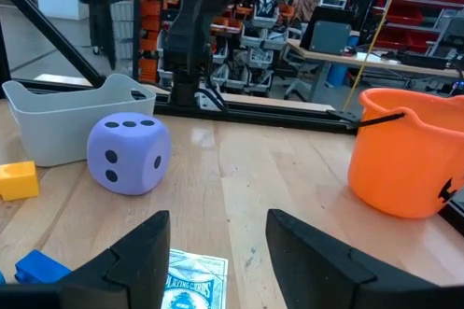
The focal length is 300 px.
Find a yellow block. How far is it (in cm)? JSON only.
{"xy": [13, 183], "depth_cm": 33.4}
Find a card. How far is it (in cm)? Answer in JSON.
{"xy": [193, 301], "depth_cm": 23.8}
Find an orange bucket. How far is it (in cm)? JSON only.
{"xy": [417, 159], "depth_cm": 33.3}
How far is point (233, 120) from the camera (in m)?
0.615
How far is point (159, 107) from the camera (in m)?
0.606
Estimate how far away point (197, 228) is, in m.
0.338
